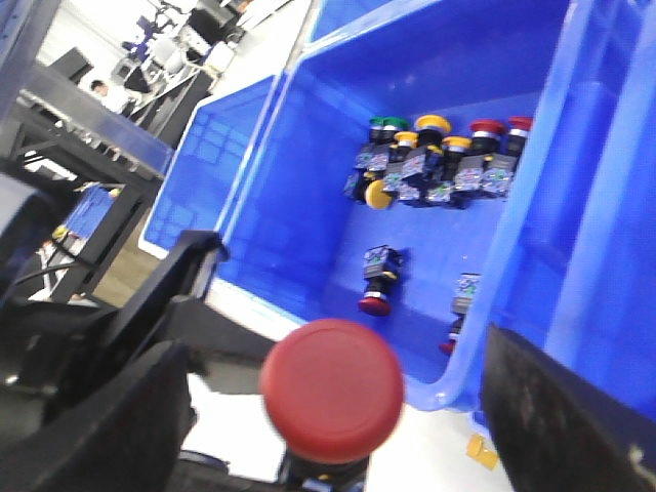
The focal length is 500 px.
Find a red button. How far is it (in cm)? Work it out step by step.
Location: (331, 381)
Opposite edges: (296, 331), (373, 449)
Span in pixels = sqrt((373 - 296)^2 + (449 - 331)^2) = 141 px
Real span ≈ 3.7 cm
Depth = focal length * real span / span in pixels = 500 * 3.7 / 141 = 13.1 cm
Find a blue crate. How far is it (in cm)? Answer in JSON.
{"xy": [223, 128], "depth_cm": 109.2}
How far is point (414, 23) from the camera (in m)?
0.484
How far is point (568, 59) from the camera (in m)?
0.302
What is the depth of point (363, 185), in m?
0.675
